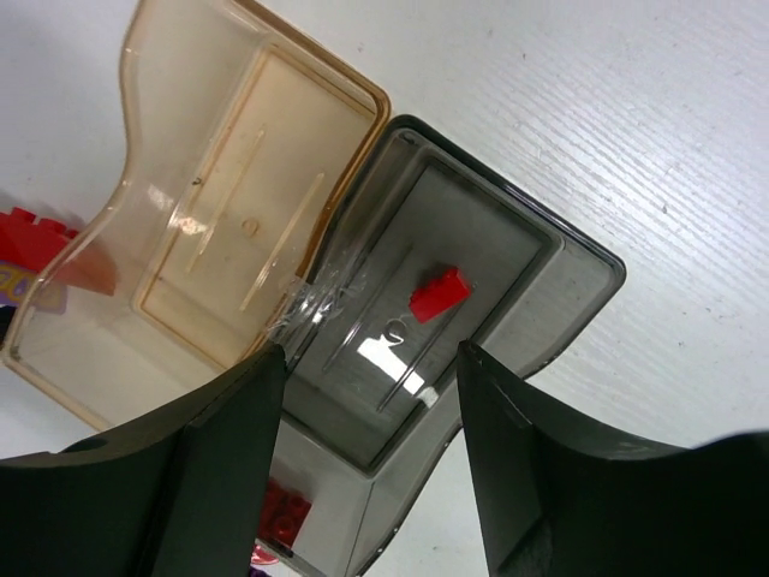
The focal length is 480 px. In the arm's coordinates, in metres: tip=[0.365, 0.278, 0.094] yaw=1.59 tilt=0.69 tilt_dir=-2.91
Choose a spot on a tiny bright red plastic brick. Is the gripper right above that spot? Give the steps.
Tiny bright red plastic brick: at (447, 291)
Where the gripper would land: (400, 306)
Error right in the picture: about 0.021 m
Error up in the picture: about 0.011 m
Picture right, in the arm's axes = (cos(yaw), sin(yaw)) = (cos(1.59), sin(1.59)) = (-0.019, 1.000)
Picture up, in the arm's axes = (-sin(yaw), cos(yaw)) = (-1.000, -0.019)
Move = error right * picture right + error up * picture up = 0.021 * (-0.019, 1.000) + 0.011 * (-1.000, -0.019) = (-0.011, 0.021) m
Goal = tip + move = (0.365, 0.278) + (-0.011, 0.021) = (0.354, 0.299) m
Length of the move = sqrt((-0.011)^2 + 0.021^2) = 0.024 m
Lined up (within 0.02 m)? 0.024 >= 0.02, so no
